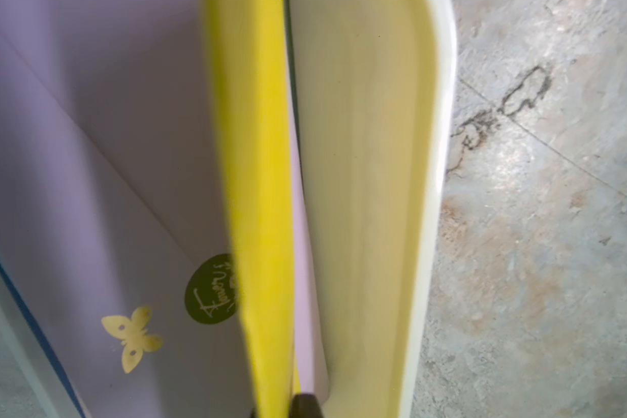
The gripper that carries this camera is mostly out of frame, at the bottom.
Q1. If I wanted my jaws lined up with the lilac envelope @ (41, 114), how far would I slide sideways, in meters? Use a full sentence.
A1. The side-to-side move that centers the gripper on the lilac envelope @ (41, 114) is 0.062 meters to the left.

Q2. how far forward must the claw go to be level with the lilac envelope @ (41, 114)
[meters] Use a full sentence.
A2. For the fingertips to be even with the lilac envelope @ (41, 114), the arm must advance 0.026 meters.

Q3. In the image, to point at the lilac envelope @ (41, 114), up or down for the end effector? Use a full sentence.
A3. In image space, the end effector points at the lilac envelope @ (41, 114) after moving up.

